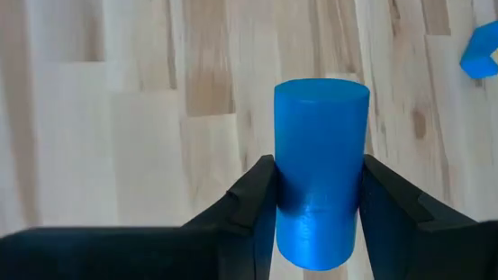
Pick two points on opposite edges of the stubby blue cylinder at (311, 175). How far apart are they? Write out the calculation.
Actual size ≈ 2.5 cm
Endpoints: (280, 175), (360, 175)
Size in the image = 360 - 280 = 80 px
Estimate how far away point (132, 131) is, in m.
0.21
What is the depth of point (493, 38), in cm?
33.2
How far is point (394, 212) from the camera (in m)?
0.07
